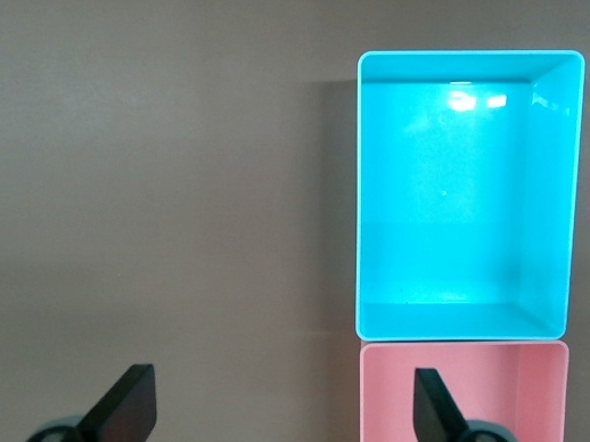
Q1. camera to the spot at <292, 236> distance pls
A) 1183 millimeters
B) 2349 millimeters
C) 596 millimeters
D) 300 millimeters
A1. C

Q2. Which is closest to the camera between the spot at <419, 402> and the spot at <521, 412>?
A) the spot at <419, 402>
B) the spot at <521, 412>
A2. A

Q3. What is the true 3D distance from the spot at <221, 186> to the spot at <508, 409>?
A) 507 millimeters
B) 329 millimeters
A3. A

